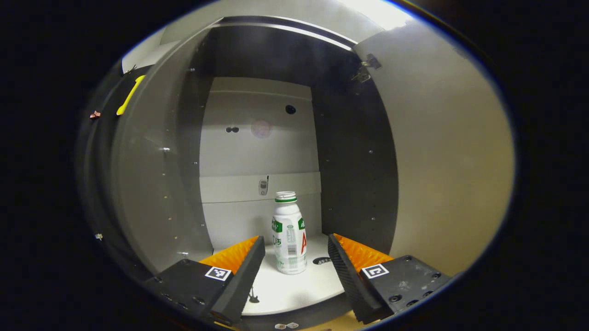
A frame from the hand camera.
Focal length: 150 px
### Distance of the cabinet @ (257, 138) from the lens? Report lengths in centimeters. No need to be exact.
41 centimeters.

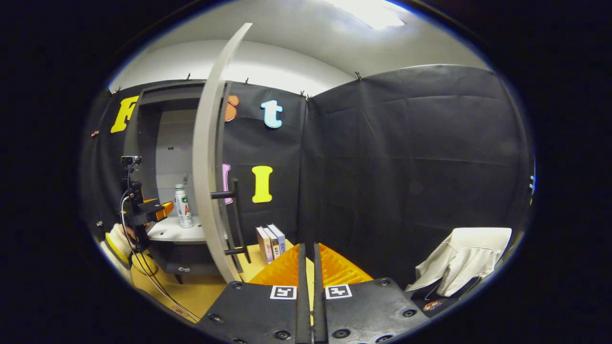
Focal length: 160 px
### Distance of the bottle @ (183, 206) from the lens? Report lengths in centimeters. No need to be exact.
52 centimeters.

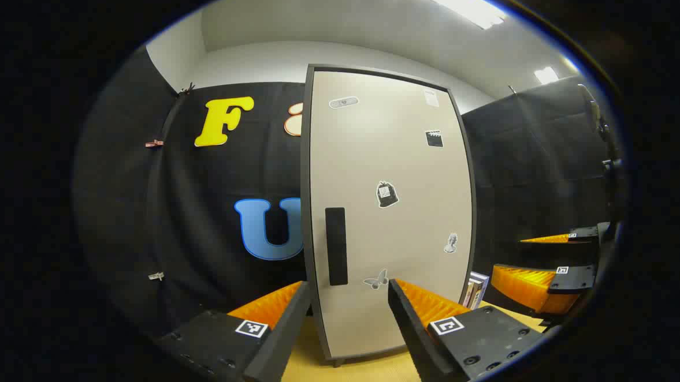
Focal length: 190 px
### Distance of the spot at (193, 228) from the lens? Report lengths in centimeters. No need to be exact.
64 centimeters.

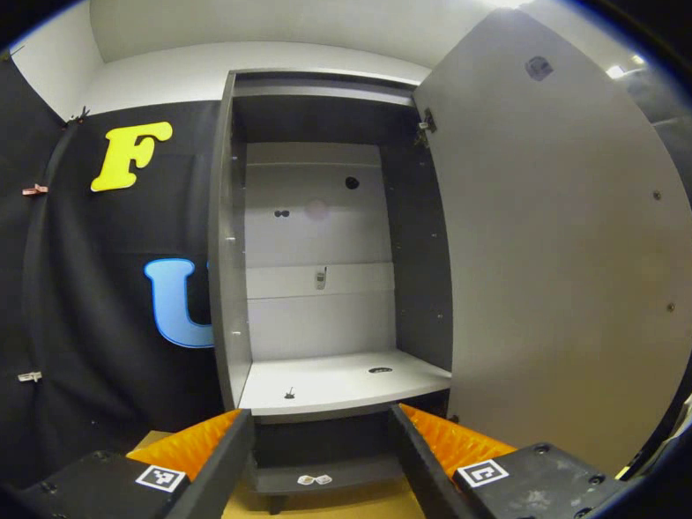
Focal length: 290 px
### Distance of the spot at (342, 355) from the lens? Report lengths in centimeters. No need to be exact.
65 centimeters.

